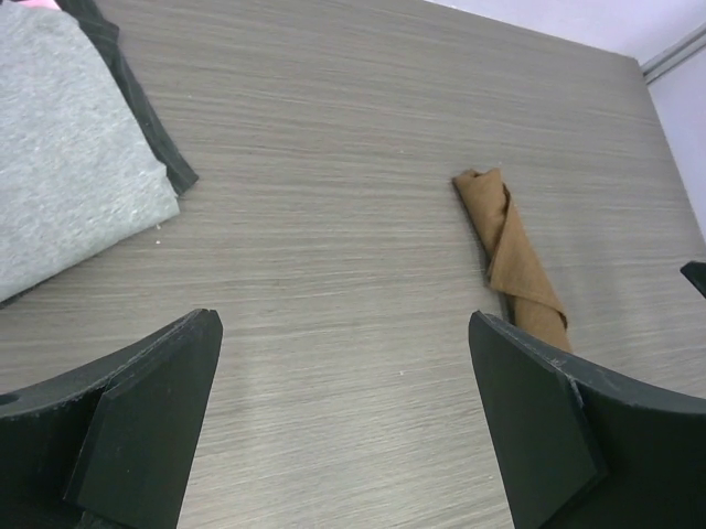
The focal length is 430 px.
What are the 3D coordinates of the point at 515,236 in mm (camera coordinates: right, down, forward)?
(188, -35, 502)

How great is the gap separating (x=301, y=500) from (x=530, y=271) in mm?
336

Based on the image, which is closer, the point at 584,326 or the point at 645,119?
the point at 584,326

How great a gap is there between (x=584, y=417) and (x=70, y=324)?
1.236 feet

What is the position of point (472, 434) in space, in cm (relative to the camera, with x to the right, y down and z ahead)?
(12.4, 17.6, 45.1)

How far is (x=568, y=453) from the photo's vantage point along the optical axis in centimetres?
8.3

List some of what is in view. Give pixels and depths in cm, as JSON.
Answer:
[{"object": "grey cloth", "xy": [66, 154], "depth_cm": 33.4}]

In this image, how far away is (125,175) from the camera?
13.64 inches

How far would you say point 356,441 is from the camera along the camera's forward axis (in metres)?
0.40

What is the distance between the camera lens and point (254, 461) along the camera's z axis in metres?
0.36

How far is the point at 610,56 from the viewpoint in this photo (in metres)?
0.80

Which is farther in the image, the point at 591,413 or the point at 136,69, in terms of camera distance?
the point at 136,69

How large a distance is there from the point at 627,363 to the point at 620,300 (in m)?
0.09

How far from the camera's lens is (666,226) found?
0.70m

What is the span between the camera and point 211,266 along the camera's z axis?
1.310 ft

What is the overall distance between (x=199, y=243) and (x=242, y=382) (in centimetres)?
13.4

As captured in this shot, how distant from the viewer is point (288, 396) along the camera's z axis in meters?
0.39

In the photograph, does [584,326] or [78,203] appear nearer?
[78,203]
